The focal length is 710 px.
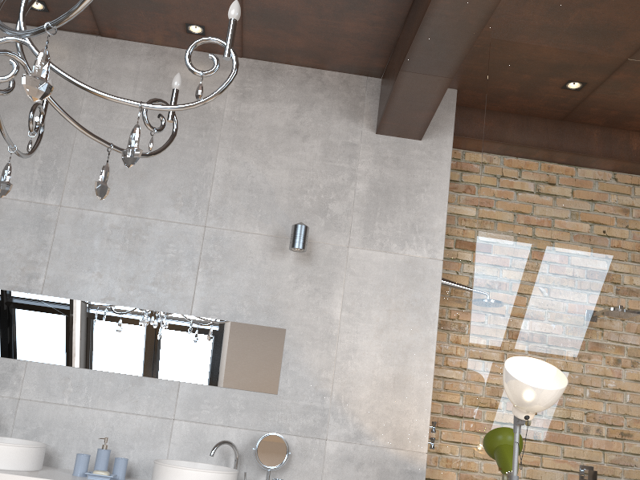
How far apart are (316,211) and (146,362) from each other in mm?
1338

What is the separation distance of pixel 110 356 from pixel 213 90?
5.72 ft

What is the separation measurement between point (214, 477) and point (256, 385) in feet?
2.19

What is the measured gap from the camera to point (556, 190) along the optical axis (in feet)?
12.5

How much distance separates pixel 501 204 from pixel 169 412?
214 centimetres

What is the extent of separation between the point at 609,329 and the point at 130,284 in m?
2.61

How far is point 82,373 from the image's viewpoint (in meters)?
3.95

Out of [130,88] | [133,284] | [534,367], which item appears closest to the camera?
[534,367]

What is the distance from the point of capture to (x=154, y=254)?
13.6 feet

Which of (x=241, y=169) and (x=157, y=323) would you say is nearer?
(x=157, y=323)

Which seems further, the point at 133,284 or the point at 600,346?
the point at 133,284

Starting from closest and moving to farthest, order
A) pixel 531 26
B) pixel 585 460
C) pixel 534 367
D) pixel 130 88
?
1. pixel 534 367
2. pixel 585 460
3. pixel 531 26
4. pixel 130 88

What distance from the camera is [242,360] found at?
405cm

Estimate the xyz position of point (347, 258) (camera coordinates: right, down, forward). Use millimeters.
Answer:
(162, 113, 4268)

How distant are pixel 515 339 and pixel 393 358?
0.80m

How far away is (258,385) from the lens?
4026 millimetres

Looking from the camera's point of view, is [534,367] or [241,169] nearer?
[534,367]

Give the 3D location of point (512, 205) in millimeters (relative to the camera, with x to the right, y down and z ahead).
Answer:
(1005, -178, 3776)

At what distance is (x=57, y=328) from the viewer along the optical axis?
3.98 metres

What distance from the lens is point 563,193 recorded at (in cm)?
382

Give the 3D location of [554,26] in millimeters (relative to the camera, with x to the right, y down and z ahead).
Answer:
(1231, -1125, 3828)

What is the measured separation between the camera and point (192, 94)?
442 centimetres

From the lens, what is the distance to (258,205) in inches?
169
